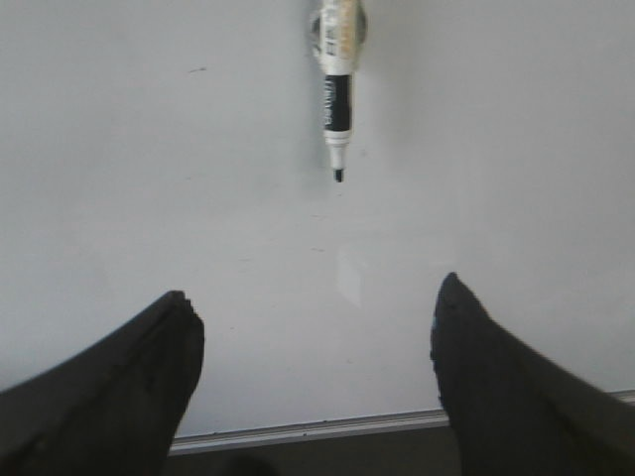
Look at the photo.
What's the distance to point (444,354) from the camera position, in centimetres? ~10.8 centimetres
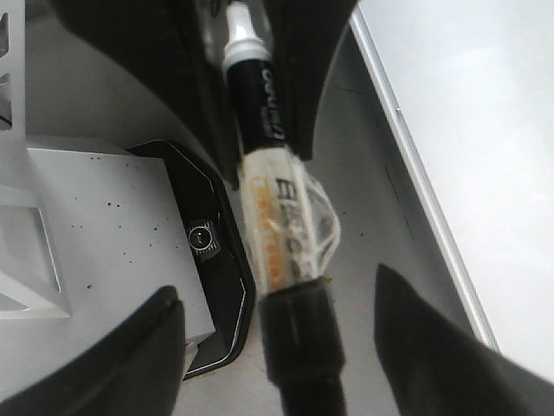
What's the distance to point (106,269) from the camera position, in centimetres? ~60.5 centimetres
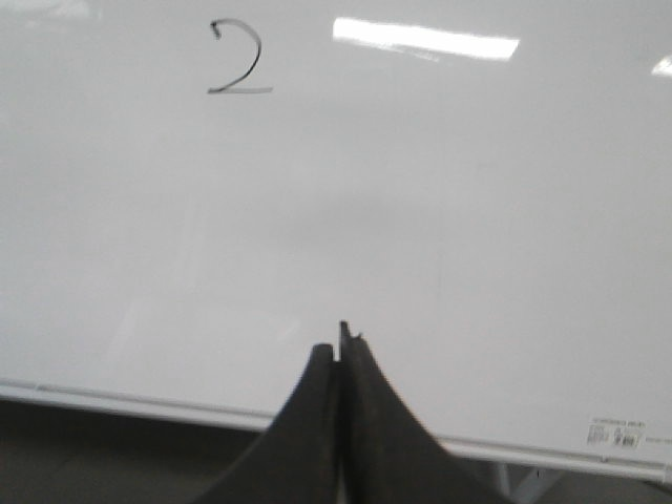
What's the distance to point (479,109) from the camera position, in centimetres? ~39.4 centimetres
